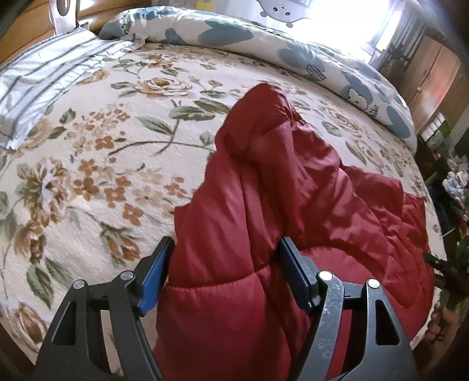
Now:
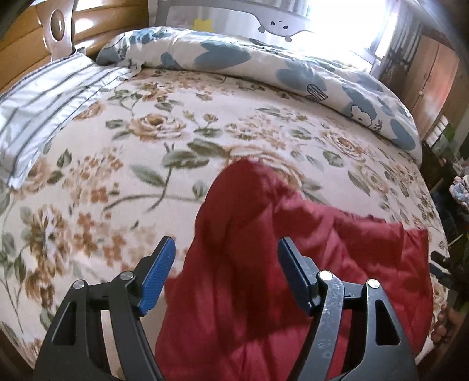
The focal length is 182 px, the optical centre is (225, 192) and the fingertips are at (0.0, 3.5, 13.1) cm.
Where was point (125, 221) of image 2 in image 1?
[130, 164]
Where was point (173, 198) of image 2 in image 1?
[180, 144]
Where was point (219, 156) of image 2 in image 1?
[225, 113]
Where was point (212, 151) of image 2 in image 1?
[218, 109]
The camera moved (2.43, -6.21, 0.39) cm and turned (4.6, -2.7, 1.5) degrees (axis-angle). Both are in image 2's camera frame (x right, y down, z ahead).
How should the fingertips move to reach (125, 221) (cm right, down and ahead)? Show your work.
Match in image 1: (130, 164)
Lens distortion: too large to triangulate
Estimated depth: about 24.3 cm
Right of the camera: about -15.3 cm
Down from the camera: about 4.4 cm
Offset = (right, down, depth) - fingertips = (-15.3, 4.4, 24.3) - (0.0, 3.5, 13.1) = (-15.3, 0.9, 11.2) cm
Between the fingers? no
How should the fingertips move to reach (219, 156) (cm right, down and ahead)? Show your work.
Match in image 1: (225, 113)
Lens distortion: too large to triangulate
Estimated depth: about 35.5 cm
Right of the camera = (x - centre x) * depth / focal length = (219 - 225) * 35.5 / 182 = -1.2 cm
Down from the camera = (y - centre y) * depth / focal length = (156 - 192) * 35.5 / 182 = -7.0 cm
Offset = (right, down, depth) - fingertips = (-1.2, -7.0, 35.5) - (0.0, 3.5, 13.1) = (-1.2, -10.5, 22.4) cm
Between the fingers? no
